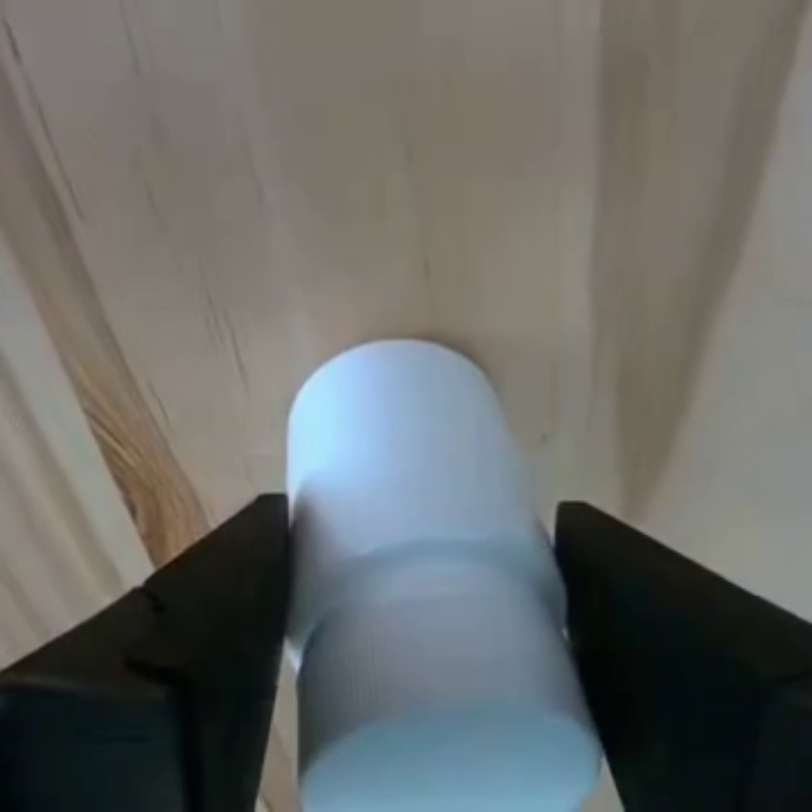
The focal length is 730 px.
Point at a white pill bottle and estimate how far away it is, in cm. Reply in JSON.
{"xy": [409, 483], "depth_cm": 10.0}
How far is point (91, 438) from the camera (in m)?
0.143
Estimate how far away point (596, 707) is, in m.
0.091
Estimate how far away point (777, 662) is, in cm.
6.2
